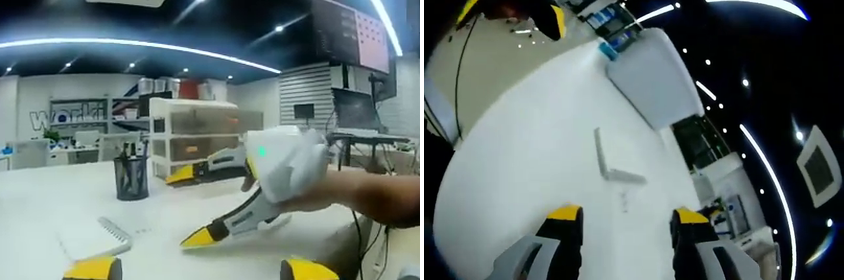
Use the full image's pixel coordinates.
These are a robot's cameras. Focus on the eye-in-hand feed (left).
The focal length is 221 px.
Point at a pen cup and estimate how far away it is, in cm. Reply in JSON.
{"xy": [132, 175], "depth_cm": 48.6}
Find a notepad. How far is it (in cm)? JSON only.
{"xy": [95, 234], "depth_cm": 28.3}
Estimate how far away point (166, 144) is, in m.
0.563
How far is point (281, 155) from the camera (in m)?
0.187
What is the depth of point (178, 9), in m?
2.737
